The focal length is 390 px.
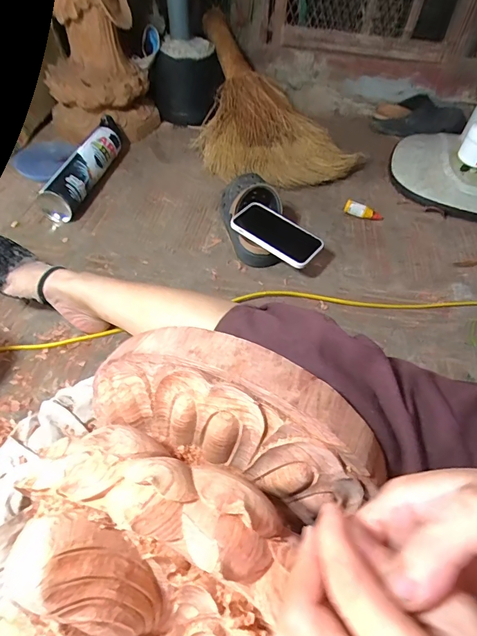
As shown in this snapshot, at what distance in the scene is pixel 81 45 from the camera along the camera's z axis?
867mm

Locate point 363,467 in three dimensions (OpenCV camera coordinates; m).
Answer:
(0.077, 0.092, 0.240)

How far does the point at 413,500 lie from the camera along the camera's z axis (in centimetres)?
19.3

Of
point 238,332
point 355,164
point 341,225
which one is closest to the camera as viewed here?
point 238,332

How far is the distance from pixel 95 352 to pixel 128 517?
0.39 meters

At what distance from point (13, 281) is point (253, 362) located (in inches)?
17.45

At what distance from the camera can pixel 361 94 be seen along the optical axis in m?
1.00

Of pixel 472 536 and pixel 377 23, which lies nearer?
pixel 472 536

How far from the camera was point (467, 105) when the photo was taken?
3.197 feet

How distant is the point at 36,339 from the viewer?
563 millimetres

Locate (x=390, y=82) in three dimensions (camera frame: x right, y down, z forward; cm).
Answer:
(37.7, -58.3, 96.4)

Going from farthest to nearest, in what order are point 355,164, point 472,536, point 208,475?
point 355,164 → point 208,475 → point 472,536

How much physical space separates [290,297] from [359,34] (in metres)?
0.73

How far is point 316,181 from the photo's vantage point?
82.0 cm

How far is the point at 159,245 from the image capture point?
69.9 centimetres

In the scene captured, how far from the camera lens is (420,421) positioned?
26.7 cm

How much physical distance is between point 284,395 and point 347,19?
1028 millimetres

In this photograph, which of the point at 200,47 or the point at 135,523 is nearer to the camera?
the point at 135,523

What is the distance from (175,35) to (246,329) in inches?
36.00

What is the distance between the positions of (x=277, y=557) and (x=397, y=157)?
0.87 metres

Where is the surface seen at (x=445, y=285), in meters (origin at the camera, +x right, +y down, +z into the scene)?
(0.351, -0.055, 0.661)

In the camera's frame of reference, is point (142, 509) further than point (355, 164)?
No

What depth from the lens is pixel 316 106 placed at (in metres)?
1.06
